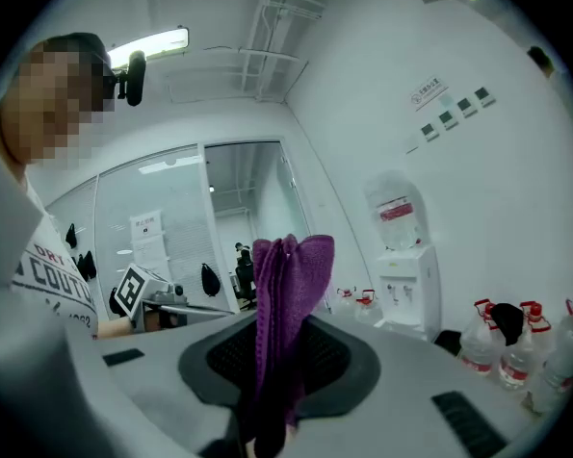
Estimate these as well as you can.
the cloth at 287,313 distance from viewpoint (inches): 3.1
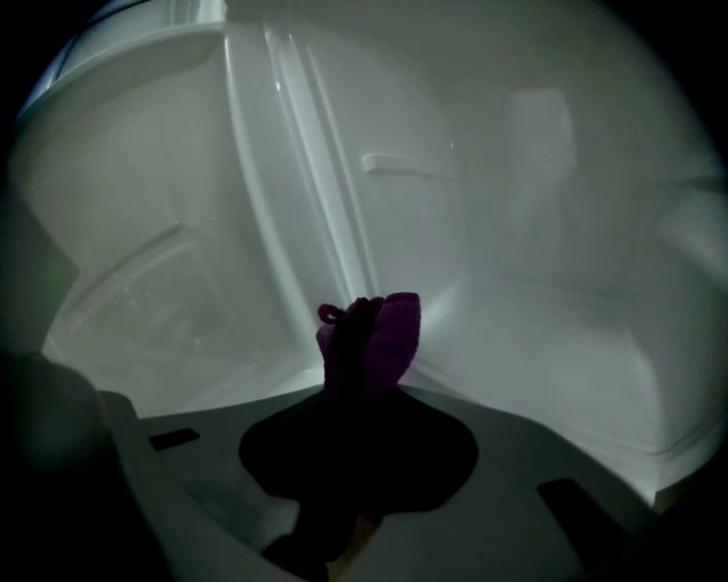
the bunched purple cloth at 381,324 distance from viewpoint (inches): 3.3
